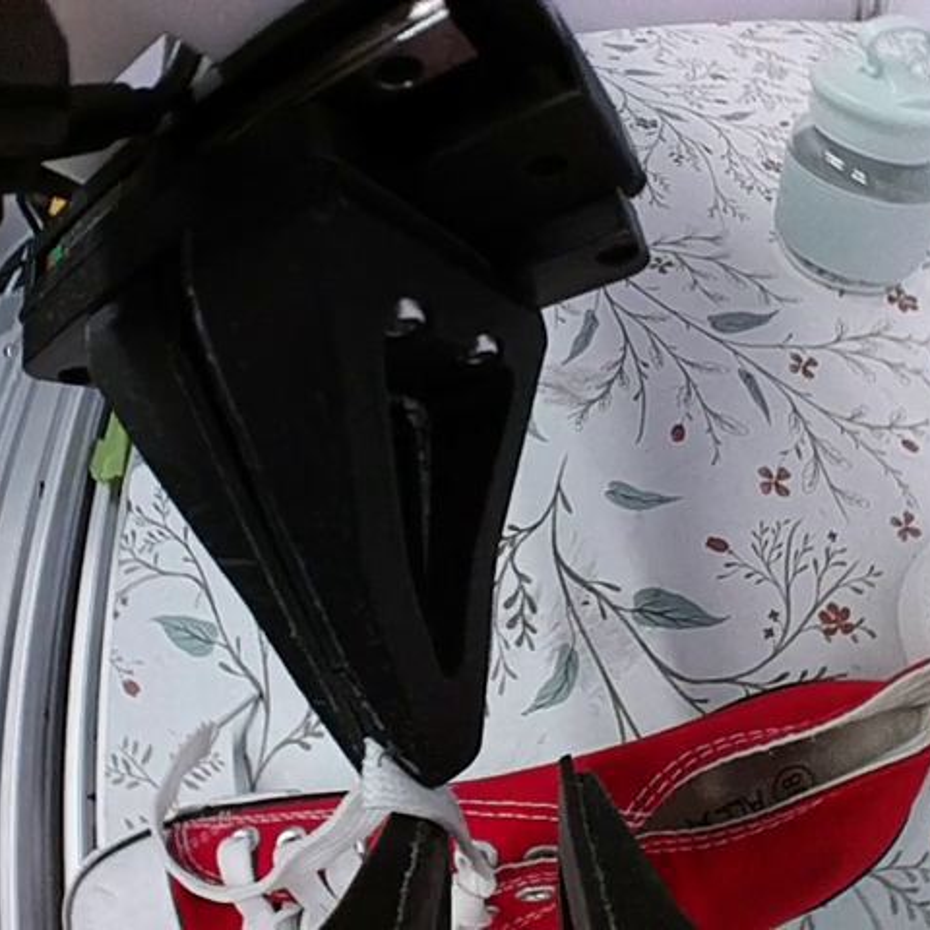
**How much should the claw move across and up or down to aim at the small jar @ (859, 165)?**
154 mm right and 102 mm up.

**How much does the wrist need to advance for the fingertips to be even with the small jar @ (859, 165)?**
198 mm or so.

